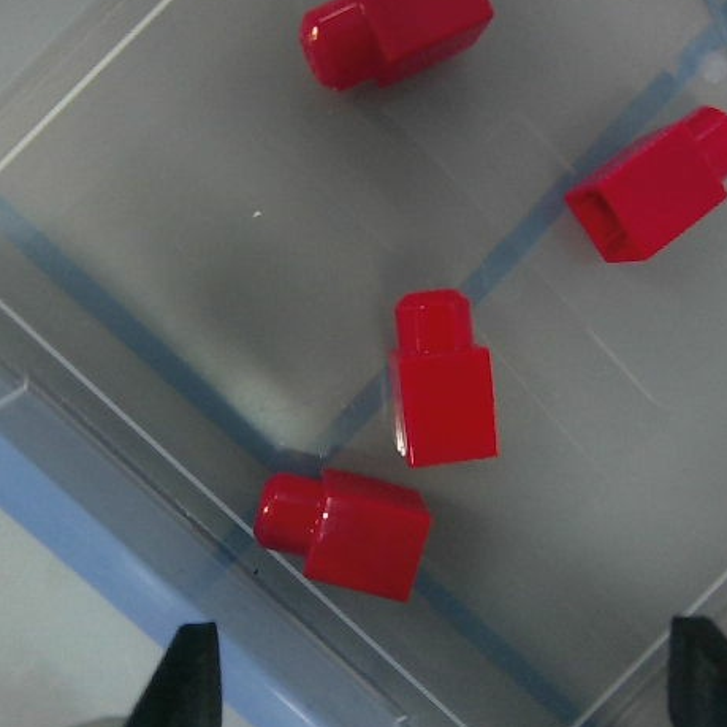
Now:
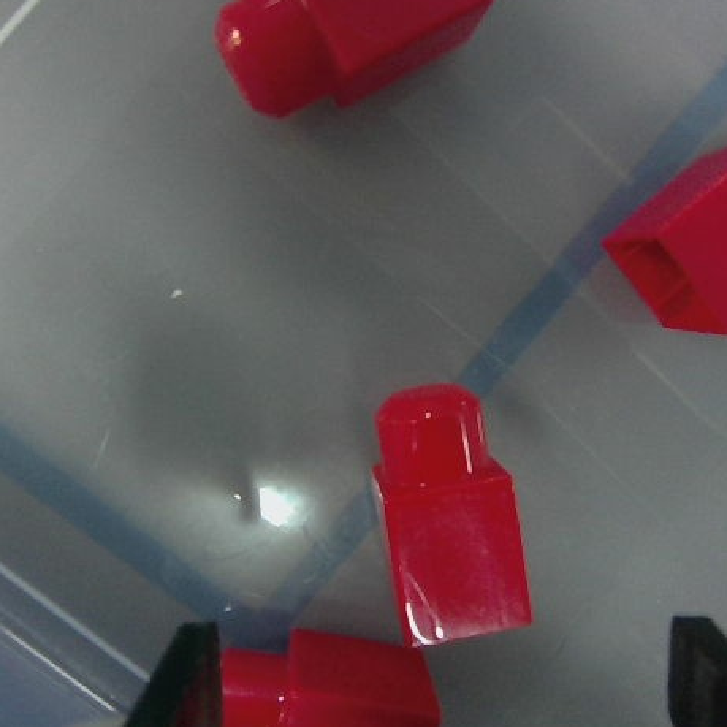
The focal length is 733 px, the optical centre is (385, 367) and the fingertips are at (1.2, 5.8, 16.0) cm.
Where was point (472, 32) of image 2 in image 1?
[476, 41]
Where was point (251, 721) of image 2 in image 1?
[295, 520]
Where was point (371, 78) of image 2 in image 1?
[405, 68]
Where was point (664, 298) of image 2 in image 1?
[606, 241]
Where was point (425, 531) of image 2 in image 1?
[425, 385]
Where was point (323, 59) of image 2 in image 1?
[374, 51]
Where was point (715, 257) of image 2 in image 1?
[638, 206]
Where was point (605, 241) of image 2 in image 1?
[566, 196]
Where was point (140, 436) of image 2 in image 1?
[220, 319]
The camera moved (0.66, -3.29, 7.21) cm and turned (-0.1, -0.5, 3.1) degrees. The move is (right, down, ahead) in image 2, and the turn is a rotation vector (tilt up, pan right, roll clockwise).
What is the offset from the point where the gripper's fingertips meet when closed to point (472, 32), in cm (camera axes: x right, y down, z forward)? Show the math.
In image 1: (476, 41)
Lens distortion: small
Without the rotation = (476, 41) rotated by (0.1, 0.5, -3.1) degrees = (465, 35)
Parallax in x = 465 − 472 = -7 px, too small to triangulate
Depth by eye ≈ 17.9 cm
Right of the camera = (x − centre x) × depth ÷ focal length = (472 − 385) × 17.9 ÷ 733 = 2.1 cm
Down from the camera = (y − centre y) × depth ÷ focal length = (32 − 367) × 17.9 ÷ 733 = -8.2 cm
Offset = (right, down, depth) − fingertips = (2.1, -8.2, 17.9) − (1.2, 5.8, 16.0) = (0.9, -14.0, 1.9) cm
Is that point where the fingertips would close? no
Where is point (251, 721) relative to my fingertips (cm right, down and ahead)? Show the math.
In image 1: (295, 520)
Lens distortion: small
Without the rotation = (295, 520) rotated by (0.1, 0.5, -3.1) degrees = (310, 523)
Parallax in y = 523 − 721 = -198 px
Pixels from centre = 523 − 367 = 156 px
Depth = (focal length × move down − pixels from centre × move ahead) ÷ parallax = (733 × (-3.29) − 156 × 7.21) ÷ (-198) = (-2411.57 − 1124.76) ÷ (-198) = -3536.33 ÷ (-198) = 17.9 cm
Right of the camera = (x − centre x) × depth ÷ focal length = (251 − 385) × 17.9 ÷ 733 = -3.3 cm
Down from the camera = (y − centre y) × depth ÷ focal length = (721 − 367) × 17.9 ÷ 733 = 8.6 cm
Offset = (right, down, depth) − fingertips = (-3.3, 8.6, 17.9) − (1.2, 5.8, 16.0) = (-4.5, 2.8, 1.9) cm
Is that point where the fingertips would close? no
